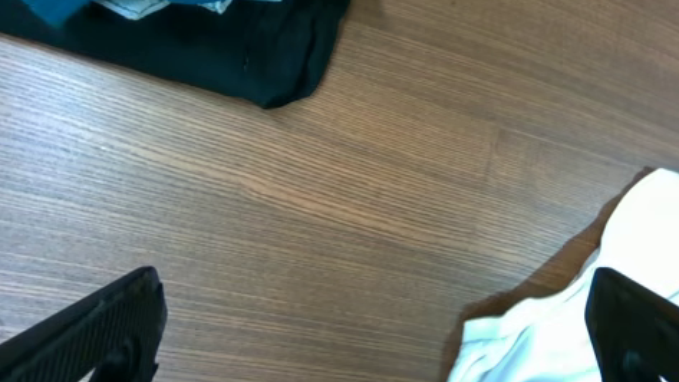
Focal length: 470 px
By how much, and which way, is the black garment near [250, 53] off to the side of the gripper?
left: 0.074 meters
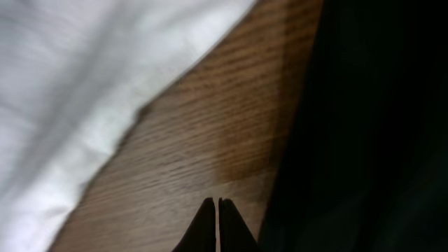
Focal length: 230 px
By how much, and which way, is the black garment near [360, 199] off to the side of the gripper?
right: 0.060 meters
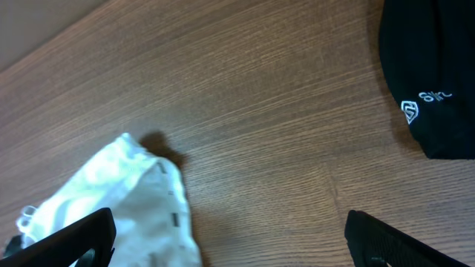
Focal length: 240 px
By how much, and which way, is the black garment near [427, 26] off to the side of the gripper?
right: 0.146 meters
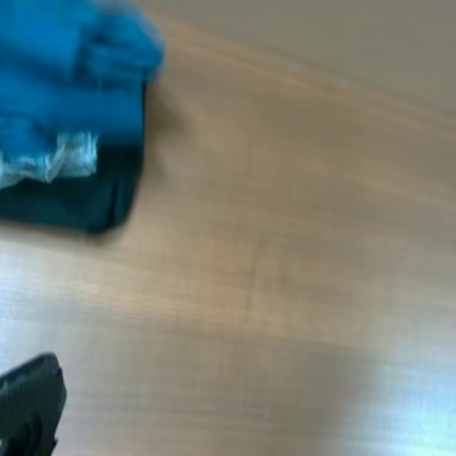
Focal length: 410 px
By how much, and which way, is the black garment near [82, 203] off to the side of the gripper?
left: 0.162 meters
